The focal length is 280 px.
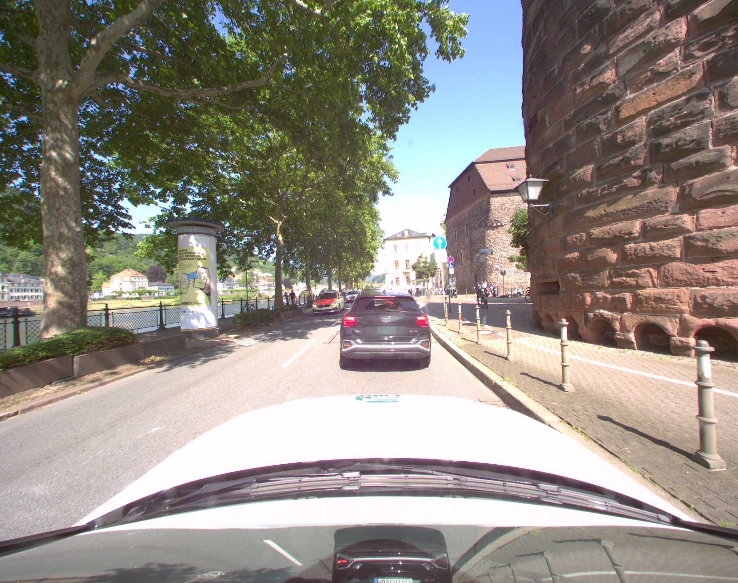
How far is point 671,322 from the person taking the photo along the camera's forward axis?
15.1ft

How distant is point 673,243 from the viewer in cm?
454

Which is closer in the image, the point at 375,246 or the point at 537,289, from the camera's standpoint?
the point at 537,289

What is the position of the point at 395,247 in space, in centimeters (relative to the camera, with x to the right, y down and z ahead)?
(529, -1042, 6927)

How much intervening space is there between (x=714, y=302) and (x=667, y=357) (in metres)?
1.03

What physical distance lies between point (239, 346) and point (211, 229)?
187 inches

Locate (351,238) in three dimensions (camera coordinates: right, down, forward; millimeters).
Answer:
(-2585, -5846, 31620)

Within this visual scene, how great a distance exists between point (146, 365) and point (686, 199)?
11.0 m

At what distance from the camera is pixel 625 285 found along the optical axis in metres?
5.09

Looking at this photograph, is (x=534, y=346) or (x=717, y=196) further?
(x=534, y=346)

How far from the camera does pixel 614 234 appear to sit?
17.0ft

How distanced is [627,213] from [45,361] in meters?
10.7

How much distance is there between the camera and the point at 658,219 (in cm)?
464

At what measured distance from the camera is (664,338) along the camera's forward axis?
4.83 m

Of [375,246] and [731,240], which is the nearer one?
[731,240]

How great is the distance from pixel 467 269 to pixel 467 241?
451 cm

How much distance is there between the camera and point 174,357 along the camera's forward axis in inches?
287

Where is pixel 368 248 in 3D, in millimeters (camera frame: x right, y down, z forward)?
(-734, -5628, 37571)

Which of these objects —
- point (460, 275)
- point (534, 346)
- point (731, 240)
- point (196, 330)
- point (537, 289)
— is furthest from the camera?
point (460, 275)

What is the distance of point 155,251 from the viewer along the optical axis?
706 inches

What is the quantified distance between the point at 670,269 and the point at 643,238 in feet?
2.09

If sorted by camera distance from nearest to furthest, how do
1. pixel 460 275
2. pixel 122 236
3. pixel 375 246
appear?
pixel 122 236 → pixel 375 246 → pixel 460 275

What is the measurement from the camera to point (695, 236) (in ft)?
14.1
